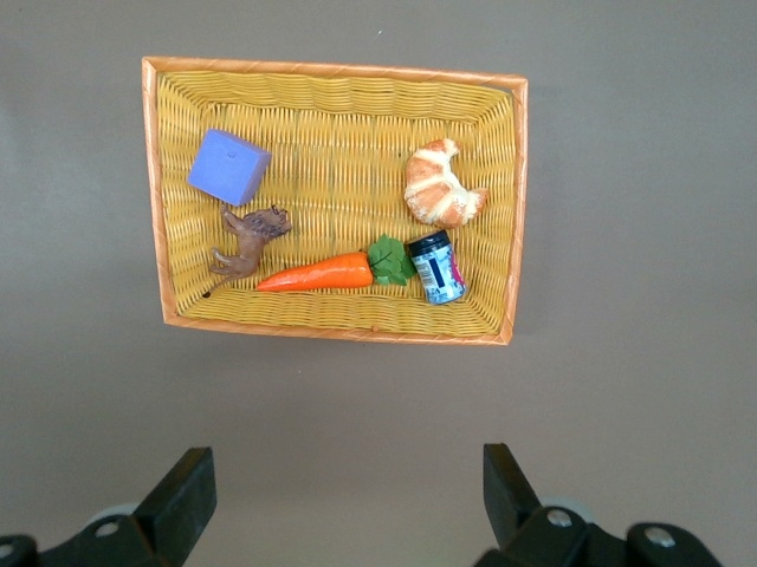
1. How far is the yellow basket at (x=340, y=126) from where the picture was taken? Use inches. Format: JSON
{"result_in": 20.8}
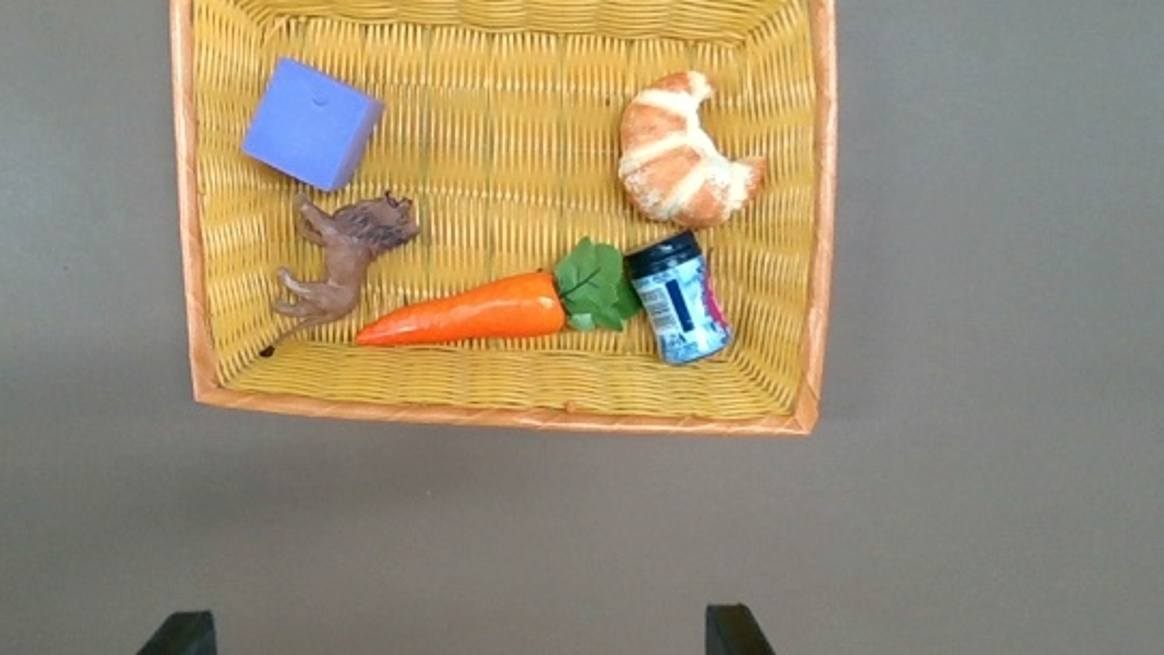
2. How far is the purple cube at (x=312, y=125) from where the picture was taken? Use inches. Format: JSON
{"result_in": 19.6}
